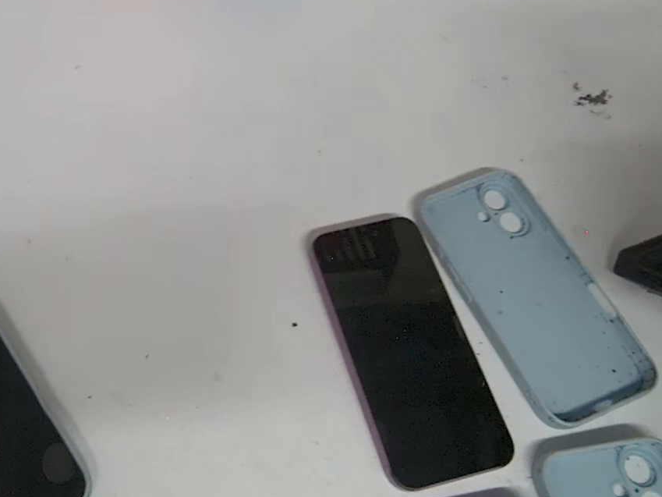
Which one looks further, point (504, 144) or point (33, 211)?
point (504, 144)

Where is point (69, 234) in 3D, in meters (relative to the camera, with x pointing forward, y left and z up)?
(0.307, 0.166, 0.010)

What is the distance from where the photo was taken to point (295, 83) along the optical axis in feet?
1.36

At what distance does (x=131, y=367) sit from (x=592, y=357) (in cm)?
27.0

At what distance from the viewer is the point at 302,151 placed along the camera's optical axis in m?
0.39

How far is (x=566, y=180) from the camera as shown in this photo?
1.407 ft

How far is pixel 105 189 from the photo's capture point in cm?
33.0

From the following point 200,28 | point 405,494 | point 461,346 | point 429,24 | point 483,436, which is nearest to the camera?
point 405,494

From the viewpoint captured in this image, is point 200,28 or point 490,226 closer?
point 490,226

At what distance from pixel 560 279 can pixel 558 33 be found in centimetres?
21.5

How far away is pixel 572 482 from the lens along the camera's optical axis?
1.052 feet

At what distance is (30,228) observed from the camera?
0.990ft

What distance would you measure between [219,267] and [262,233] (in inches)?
1.45

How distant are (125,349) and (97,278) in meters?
0.05

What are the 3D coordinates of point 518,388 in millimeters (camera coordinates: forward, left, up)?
(341, -100, -77)

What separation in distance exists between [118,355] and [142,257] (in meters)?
0.06

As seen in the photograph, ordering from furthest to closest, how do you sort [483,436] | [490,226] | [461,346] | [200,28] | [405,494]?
[200,28] > [490,226] > [461,346] > [483,436] > [405,494]

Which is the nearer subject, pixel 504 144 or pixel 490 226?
pixel 490 226

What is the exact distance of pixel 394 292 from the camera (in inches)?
13.37

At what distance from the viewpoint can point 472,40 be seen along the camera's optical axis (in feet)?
1.57

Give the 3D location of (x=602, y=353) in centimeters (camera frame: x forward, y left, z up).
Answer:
(36.6, -15.0, -6.0)

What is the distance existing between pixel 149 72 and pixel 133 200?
4.24 inches

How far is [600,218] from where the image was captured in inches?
16.50
